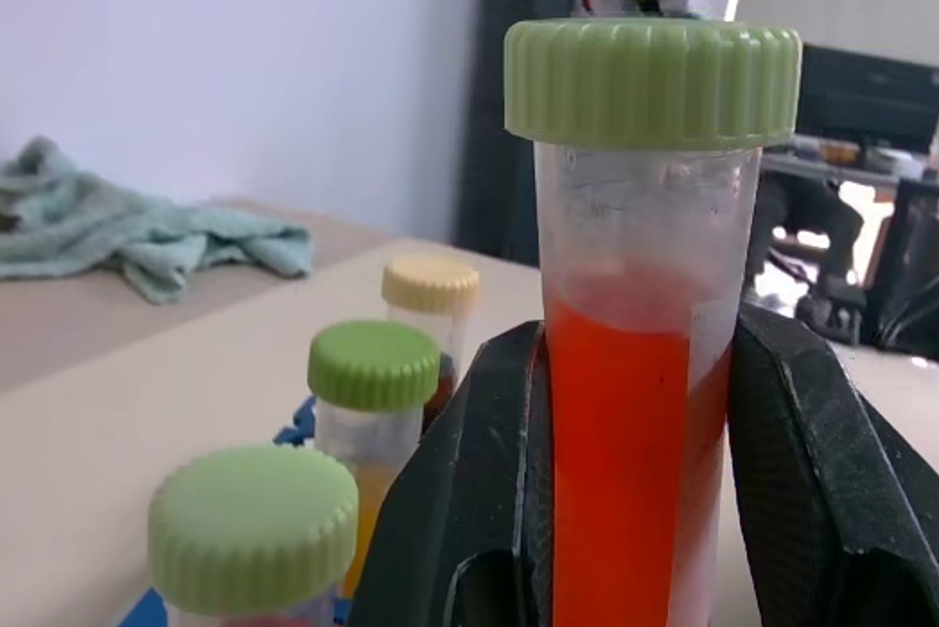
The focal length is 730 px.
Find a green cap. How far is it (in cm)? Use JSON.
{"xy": [589, 83], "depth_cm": 7.2}
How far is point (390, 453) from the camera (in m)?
0.194
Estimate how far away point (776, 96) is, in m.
0.075
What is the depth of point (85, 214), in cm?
51.8
